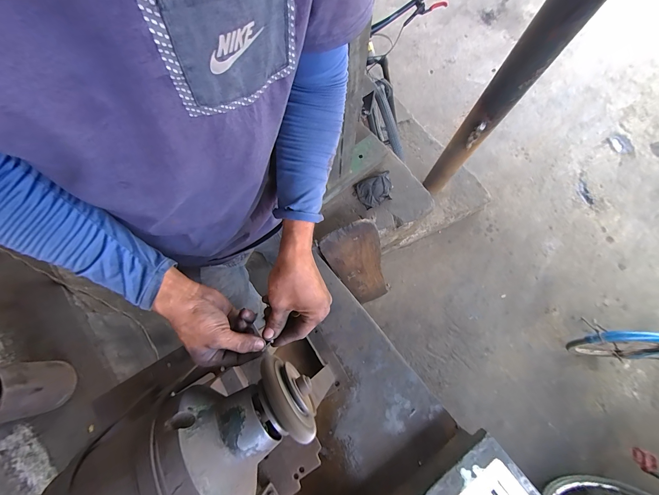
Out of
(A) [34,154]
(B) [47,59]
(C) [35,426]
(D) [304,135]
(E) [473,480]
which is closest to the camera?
(B) [47,59]

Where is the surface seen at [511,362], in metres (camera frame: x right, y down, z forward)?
(1.260, 0.794, 2.021)

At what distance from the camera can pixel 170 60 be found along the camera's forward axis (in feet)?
0.600

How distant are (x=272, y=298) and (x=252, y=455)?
0.177 m

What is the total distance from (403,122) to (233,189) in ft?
7.780

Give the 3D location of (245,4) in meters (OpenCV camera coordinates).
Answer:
(-0.052, -0.150, 0.181)

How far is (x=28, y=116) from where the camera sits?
0.584 ft

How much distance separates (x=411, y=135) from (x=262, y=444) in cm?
244.9

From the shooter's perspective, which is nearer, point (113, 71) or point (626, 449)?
point (113, 71)

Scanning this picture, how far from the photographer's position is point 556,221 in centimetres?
234.5

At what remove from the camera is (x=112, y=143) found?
22.7cm

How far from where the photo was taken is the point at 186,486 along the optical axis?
0.287 meters

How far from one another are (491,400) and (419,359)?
1.687ft

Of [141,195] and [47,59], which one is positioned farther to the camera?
[141,195]

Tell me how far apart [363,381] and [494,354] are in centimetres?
128.7

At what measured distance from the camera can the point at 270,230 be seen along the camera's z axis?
522 mm

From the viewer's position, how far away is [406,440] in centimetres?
123.5

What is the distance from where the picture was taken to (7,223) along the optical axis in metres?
0.292

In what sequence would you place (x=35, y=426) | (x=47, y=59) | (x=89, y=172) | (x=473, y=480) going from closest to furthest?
(x=47, y=59) < (x=89, y=172) < (x=35, y=426) < (x=473, y=480)

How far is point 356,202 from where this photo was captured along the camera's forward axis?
143.7 cm

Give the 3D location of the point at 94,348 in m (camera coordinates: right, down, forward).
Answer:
(-0.644, 0.278, 0.802)

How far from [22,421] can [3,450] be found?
7.3cm

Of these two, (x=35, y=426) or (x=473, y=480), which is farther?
(x=473, y=480)
